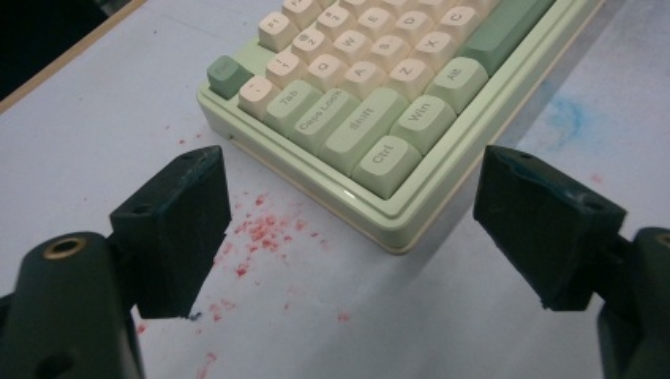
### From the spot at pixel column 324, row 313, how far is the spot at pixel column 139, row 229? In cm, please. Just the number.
8.3

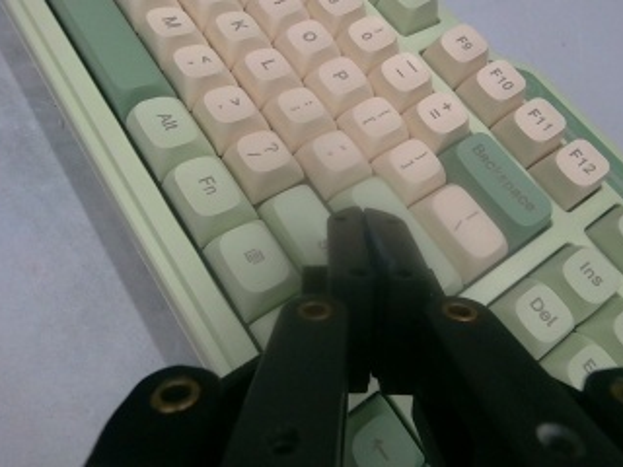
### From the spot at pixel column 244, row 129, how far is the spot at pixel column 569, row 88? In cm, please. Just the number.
17.9

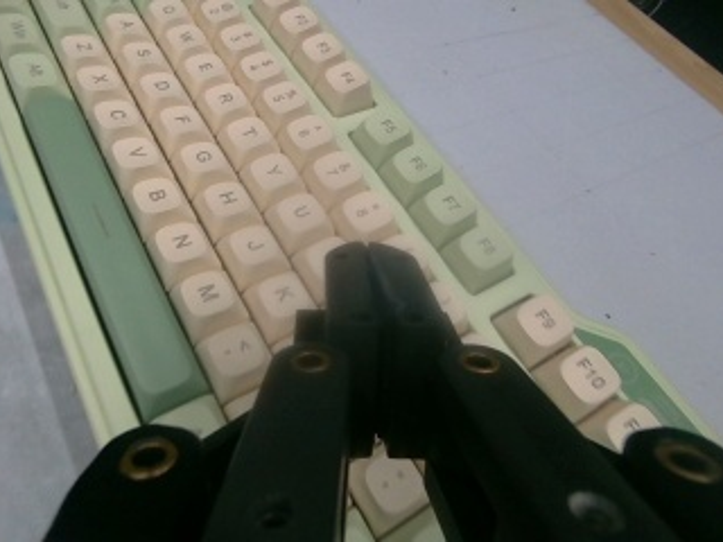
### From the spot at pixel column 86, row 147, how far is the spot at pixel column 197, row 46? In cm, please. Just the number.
6.4

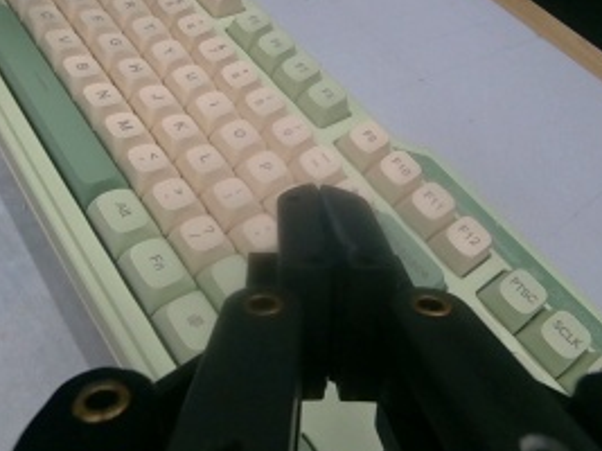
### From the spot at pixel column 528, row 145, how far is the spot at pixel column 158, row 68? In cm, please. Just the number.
22.0

